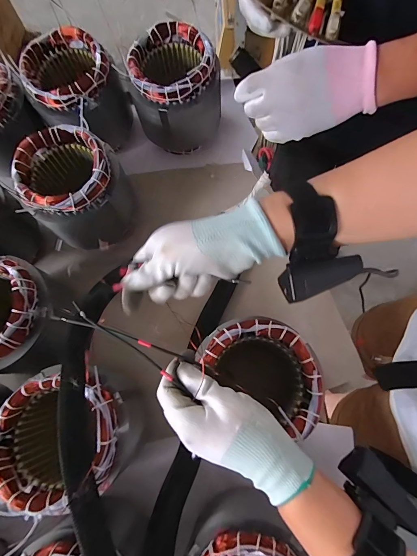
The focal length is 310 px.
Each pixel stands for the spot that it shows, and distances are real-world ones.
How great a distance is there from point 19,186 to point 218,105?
376 millimetres

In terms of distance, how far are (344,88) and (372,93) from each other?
3.1 cm

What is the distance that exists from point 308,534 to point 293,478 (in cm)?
4.4

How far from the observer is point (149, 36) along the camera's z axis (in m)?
0.516

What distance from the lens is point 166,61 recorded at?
55.5cm

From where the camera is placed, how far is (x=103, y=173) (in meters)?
0.441

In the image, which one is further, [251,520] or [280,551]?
[251,520]

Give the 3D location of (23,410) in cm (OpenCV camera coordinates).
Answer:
(-21.8, 15.6, 36.3)

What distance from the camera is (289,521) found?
25.6 centimetres

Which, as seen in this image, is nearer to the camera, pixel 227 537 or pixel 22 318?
pixel 227 537

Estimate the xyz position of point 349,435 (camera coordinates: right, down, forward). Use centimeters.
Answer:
(20.1, 22.5, 44.0)

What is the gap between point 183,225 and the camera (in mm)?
283

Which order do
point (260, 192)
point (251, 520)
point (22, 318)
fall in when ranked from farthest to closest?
point (260, 192)
point (22, 318)
point (251, 520)

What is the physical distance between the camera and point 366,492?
27.5 cm

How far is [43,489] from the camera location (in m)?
0.340

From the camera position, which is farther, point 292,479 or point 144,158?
point 144,158

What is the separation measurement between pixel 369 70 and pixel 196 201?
0.346 m

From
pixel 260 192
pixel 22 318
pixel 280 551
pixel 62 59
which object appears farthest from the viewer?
pixel 62 59

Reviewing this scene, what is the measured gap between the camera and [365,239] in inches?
10.61

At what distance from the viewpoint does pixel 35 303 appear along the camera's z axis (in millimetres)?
410

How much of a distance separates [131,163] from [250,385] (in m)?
0.505

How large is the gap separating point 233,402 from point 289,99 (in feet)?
1.087

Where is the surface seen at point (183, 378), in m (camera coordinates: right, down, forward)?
(-0.023, 0.094, 0.289)
